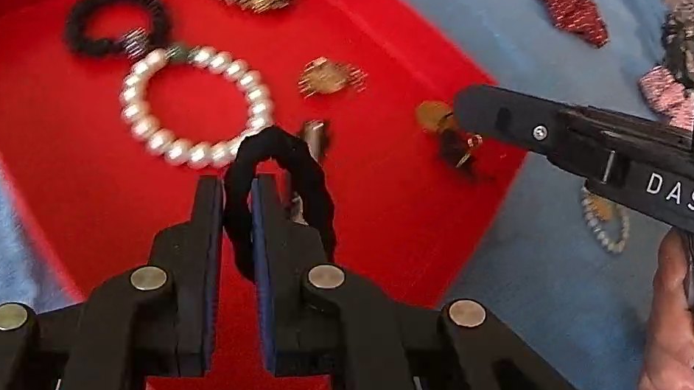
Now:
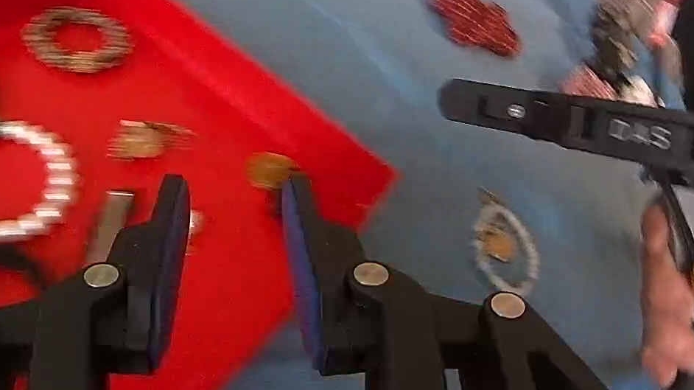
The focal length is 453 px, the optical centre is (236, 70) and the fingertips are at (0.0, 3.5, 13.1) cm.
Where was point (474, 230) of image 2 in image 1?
[583, 191]
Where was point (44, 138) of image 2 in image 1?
[234, 67]
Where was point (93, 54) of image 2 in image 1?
out of view
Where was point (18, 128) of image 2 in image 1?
[206, 56]
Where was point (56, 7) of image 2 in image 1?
out of view
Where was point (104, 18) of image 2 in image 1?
out of view
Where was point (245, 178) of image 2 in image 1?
[417, 121]
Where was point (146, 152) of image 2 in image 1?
[334, 89]
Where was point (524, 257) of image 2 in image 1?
[619, 219]
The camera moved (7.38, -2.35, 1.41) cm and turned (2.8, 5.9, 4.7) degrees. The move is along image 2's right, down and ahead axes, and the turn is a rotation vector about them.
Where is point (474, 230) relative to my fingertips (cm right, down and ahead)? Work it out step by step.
Same point in image 1: (583, 191)
Lens distortion: too large to triangulate
Estimated depth ≈ 24.1 cm
Right of the camera ≈ 14.8 cm
Down from the camera ≈ 10.0 cm
Offset = (right, down, depth) - fingertips = (14.8, 10.0, 24.1) - (0.0, 3.5, 13.1) = (14.8, 6.5, 11.0) cm
Between the fingers? no
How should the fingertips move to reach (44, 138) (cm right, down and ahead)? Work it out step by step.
Same point in image 1: (234, 67)
Lens distortion: too large to triangulate
Estimated depth ≈ 21.0 cm
Right of the camera ≈ -9.6 cm
Down from the camera ≈ 3.4 cm
Offset = (right, down, depth) - fingertips = (-9.6, 3.4, 21.0) - (0.0, 3.5, 13.1) = (-9.6, -0.1, 7.9) cm
Between the fingers? no
